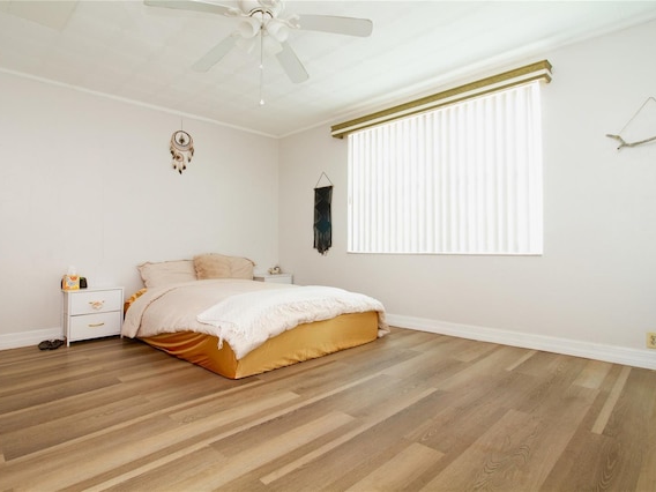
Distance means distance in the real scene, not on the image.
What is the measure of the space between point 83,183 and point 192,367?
2.48 metres

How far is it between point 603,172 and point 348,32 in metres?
2.20

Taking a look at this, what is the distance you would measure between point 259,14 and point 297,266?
3580mm

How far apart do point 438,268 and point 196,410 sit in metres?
2.70

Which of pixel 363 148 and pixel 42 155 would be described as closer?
pixel 42 155

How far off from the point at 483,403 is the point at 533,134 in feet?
7.79

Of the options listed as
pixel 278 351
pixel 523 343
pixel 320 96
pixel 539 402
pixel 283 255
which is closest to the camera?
pixel 539 402

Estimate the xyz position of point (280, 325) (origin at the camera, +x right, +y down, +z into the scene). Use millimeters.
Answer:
(-342, 567, 2710)

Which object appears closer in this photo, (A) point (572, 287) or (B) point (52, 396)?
(B) point (52, 396)

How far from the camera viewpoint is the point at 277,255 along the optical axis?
573cm

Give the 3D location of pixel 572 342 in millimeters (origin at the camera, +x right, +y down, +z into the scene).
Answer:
(1964, 775, 2993)

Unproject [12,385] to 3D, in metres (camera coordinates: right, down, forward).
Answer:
(-2.05, 0.90, 2.48)

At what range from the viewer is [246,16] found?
231cm

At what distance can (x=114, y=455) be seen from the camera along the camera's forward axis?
160 cm

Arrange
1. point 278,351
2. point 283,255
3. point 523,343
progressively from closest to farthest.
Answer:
point 278,351 → point 523,343 → point 283,255

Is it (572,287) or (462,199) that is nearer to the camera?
(572,287)

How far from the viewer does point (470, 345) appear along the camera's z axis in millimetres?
3334

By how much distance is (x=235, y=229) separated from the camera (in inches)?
204

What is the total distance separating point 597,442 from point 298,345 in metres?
1.89

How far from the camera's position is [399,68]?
3.51 metres

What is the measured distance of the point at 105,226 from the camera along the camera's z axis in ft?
13.5

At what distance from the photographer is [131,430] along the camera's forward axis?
71.8 inches

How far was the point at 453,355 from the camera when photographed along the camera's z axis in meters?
3.06
